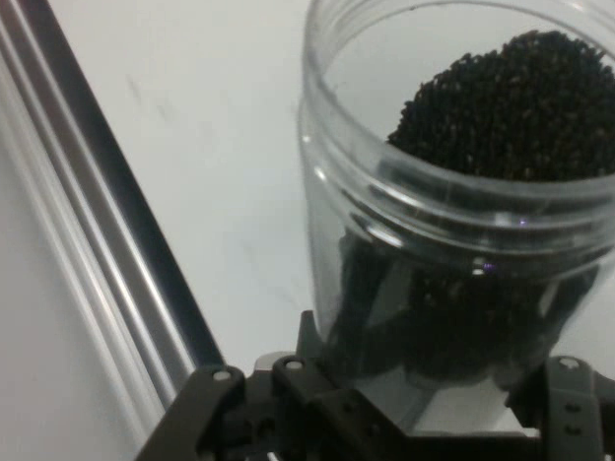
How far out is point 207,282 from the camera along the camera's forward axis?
0.408 metres

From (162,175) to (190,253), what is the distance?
6.0 centimetres

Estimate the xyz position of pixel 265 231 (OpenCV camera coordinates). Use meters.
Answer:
(-0.026, 0.001, 0.372)

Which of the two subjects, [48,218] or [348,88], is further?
[48,218]

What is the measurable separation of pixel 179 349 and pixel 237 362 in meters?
0.061

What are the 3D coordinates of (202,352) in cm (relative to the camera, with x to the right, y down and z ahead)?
(-7.5, 8.7, 42.6)

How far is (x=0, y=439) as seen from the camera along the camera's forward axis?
580 millimetres

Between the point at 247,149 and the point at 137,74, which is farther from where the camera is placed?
the point at 137,74

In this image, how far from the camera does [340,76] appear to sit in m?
0.315

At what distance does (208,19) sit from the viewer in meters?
0.384

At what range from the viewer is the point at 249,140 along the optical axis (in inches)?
14.68

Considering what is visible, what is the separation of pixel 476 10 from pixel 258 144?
149 millimetres

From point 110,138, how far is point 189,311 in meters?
0.151

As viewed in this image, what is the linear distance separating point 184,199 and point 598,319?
0.879 ft

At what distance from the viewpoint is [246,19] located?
36.5 centimetres

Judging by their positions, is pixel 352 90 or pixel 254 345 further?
pixel 254 345

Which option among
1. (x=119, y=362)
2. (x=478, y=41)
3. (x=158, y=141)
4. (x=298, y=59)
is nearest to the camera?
(x=478, y=41)

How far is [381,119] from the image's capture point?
31.1 cm

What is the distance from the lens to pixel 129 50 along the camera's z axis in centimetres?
43.4

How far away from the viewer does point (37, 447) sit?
21.97 inches

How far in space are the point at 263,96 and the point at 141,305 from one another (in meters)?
0.200

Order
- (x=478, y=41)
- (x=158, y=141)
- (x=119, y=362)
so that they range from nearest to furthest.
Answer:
(x=478, y=41) < (x=158, y=141) < (x=119, y=362)

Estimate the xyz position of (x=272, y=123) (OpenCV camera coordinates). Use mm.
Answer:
(-21, -65, 361)
